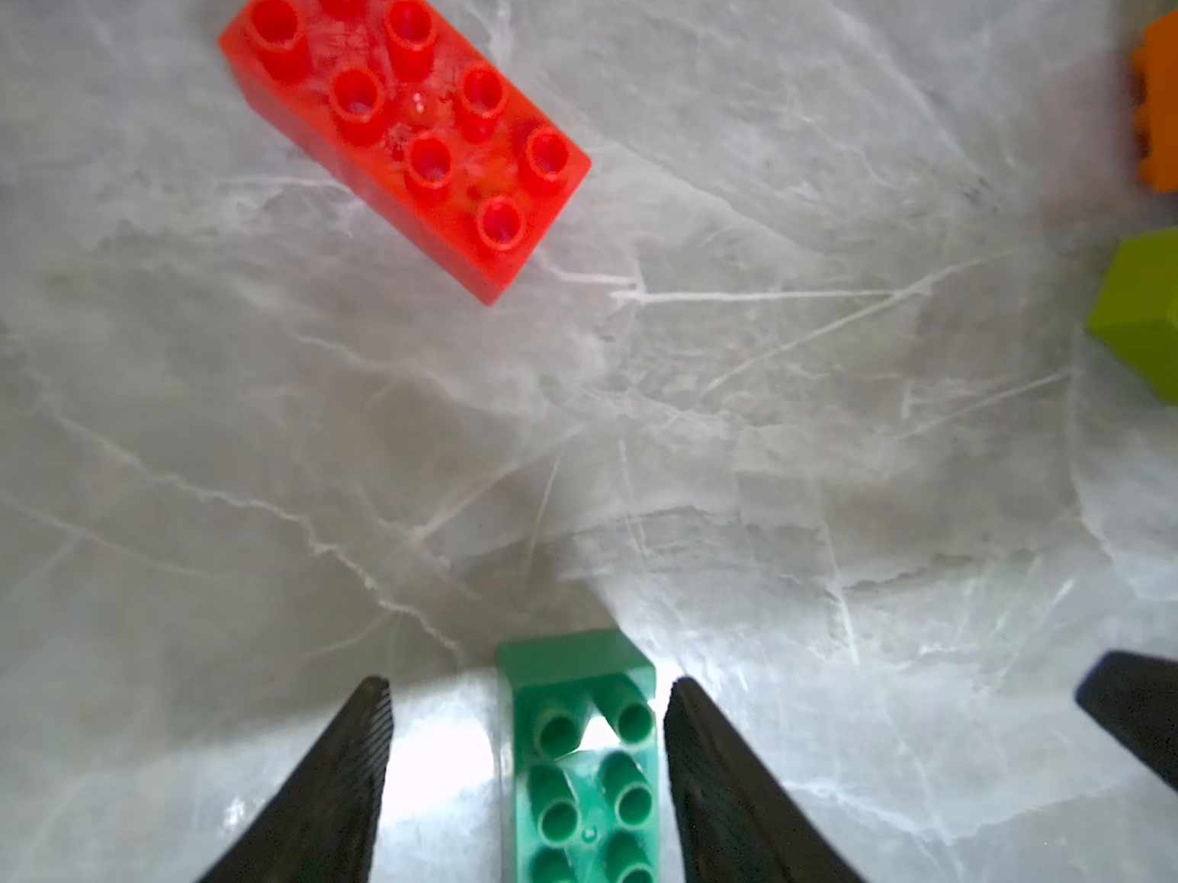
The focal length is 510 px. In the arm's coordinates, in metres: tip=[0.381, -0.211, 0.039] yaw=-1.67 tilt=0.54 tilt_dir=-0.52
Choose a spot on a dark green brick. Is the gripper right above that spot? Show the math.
Dark green brick: at (579, 748)
Spot straight below the gripper: (518, 688)
Gap right in the image ≈ 0.011 m
Gap up in the image ≈ -0.010 m
Image right, in the arm's axes = (cos(yaw), sin(yaw)) = (cos(-1.67), sin(-1.67)) = (-0.099, -0.995)
Image up, in the arm's axes = (-sin(yaw), cos(yaw)) = (0.995, -0.099)
Move = gap right * image right + gap up * image up = 0.011 * (-0.099, -0.995) + (-0.010) * (0.995, -0.099) = (-0.011, -0.010) m
Target = tip + move = (0.381, -0.211) + (-0.011, -0.010) = (0.370, -0.221) m
Distance to move = sqrt((-0.011)^2 + (-0.010)^2) = 0.015 m
Lined up (within 0.02 m)? 0.015 < 0.02, so yes
